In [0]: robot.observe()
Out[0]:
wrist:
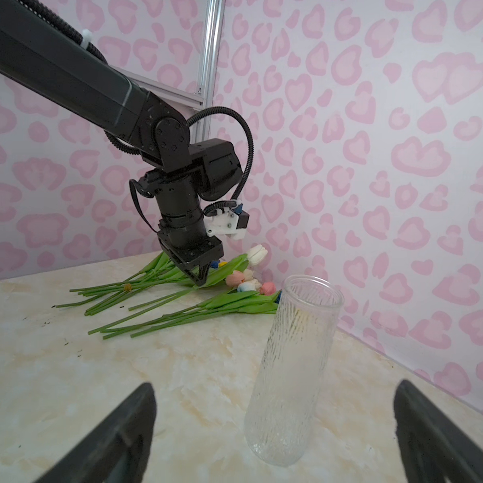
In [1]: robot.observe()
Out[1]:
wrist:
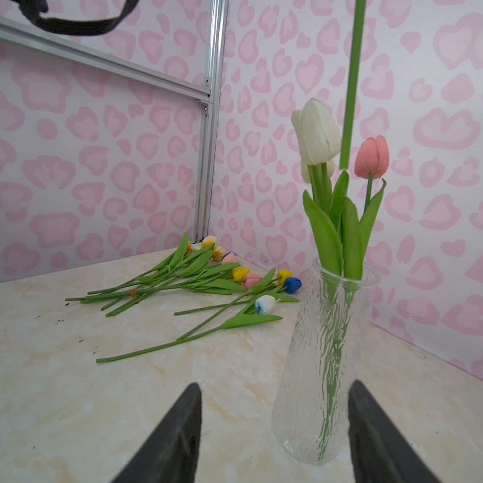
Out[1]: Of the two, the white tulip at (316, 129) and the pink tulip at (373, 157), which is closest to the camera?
white tulip
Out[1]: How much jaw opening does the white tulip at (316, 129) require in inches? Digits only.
1.2
